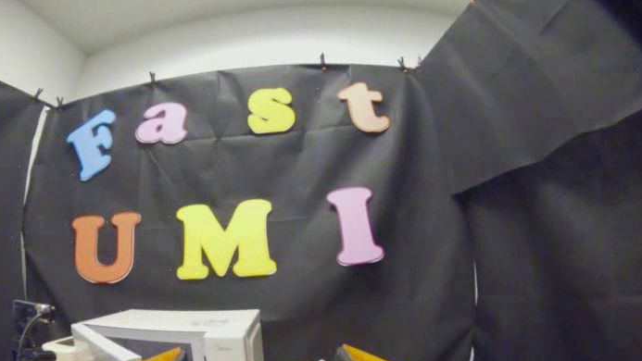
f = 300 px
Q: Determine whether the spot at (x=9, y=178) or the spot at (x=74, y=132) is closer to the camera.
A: spot at (x=9, y=178)
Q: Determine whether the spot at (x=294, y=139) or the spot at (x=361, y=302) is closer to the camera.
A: spot at (x=361, y=302)
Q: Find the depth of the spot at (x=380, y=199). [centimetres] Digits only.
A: 106.1
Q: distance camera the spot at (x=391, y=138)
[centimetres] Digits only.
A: 117.0
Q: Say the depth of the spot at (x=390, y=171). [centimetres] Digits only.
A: 110.3
